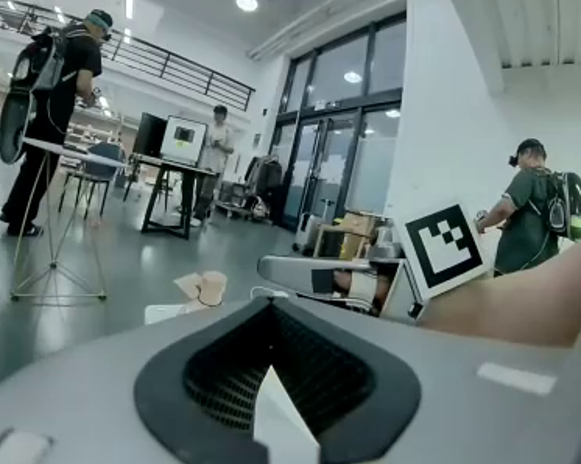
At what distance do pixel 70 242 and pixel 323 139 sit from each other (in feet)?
13.704

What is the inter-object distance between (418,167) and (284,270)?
301.2 centimetres

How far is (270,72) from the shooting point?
200.89 inches

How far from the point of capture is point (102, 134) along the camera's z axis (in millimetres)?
4115

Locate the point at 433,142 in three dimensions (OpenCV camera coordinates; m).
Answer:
(1.753, -1.010, 2.494)

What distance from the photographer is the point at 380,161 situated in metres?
3.482

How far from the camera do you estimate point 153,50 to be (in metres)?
3.892

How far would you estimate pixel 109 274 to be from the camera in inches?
45.29

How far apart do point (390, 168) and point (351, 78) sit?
6.645 ft

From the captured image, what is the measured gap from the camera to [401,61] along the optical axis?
3.107 metres

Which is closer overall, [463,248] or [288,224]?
[463,248]

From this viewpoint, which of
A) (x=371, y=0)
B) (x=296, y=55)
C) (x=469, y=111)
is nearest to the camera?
(x=469, y=111)

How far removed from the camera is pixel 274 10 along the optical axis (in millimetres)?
3945

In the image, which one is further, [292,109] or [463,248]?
[292,109]

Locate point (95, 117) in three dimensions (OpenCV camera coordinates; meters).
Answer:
(-4.468, -2.472, 3.903)

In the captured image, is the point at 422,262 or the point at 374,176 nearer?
the point at 422,262

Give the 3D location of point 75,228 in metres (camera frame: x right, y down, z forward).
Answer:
(-1.730, 0.043, 1.482)

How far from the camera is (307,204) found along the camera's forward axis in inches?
175.61

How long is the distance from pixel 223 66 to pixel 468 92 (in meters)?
5.461

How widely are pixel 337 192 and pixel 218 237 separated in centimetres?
223.1

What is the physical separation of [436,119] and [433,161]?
54.0 centimetres

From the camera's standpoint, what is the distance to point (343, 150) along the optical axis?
3.972 m

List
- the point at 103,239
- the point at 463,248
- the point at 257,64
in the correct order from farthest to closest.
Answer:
1. the point at 257,64
2. the point at 103,239
3. the point at 463,248
